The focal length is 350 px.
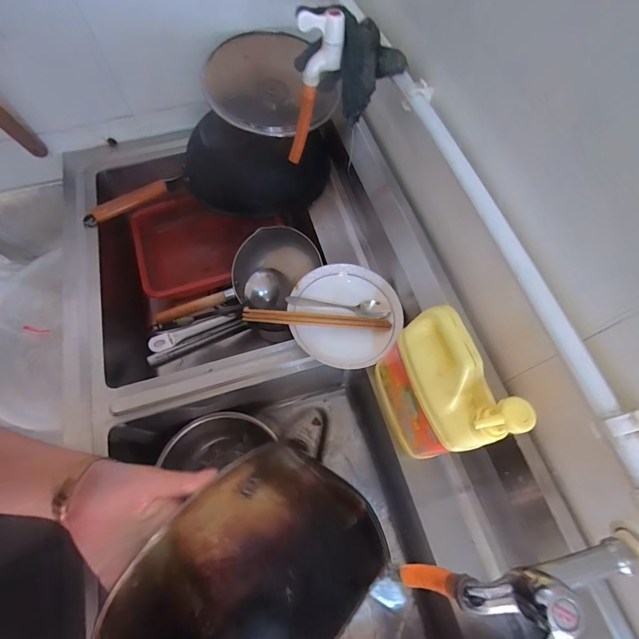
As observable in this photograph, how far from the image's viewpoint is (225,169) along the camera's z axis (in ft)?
2.172

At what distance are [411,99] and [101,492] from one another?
1.736ft

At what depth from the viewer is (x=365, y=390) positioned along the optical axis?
74.2 cm

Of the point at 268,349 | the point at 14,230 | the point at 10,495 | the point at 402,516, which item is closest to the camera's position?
the point at 10,495

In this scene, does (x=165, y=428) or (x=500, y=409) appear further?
(x=165, y=428)

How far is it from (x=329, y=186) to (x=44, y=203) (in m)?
0.686

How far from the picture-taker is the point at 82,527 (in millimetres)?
284

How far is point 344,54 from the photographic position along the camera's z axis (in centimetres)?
45.2

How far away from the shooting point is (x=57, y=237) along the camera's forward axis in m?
0.919

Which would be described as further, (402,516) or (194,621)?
(402,516)

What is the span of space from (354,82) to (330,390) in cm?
54.0

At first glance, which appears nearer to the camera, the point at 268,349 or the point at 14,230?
the point at 268,349

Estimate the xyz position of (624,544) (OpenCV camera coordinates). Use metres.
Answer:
(0.213, 0.157, 0.248)

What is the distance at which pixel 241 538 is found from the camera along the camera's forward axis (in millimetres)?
260

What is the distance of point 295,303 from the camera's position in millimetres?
578

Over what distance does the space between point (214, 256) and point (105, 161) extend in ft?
0.989

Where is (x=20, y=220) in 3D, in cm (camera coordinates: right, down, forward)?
(-72.7, -24.1, 84.7)

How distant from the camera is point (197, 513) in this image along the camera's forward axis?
0.277 m

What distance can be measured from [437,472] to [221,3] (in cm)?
106.3

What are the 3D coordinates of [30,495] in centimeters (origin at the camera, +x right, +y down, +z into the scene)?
(-24.6, 15.0, 29.6)

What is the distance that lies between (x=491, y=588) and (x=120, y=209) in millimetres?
791

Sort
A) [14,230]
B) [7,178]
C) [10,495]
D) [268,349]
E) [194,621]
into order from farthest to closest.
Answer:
[14,230]
[7,178]
[268,349]
[10,495]
[194,621]

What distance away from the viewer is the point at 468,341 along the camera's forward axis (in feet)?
1.165
